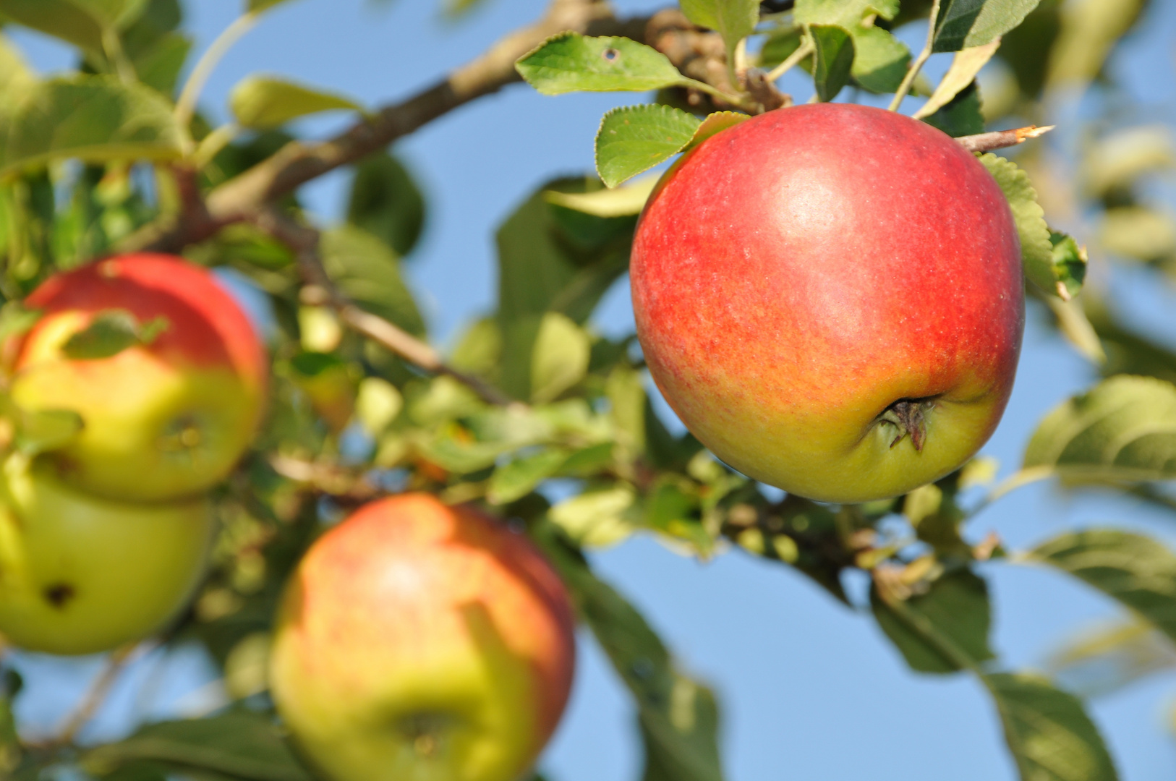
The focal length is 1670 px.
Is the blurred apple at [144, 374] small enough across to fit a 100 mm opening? Yes
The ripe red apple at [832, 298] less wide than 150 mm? Yes
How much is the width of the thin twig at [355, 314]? 6 mm
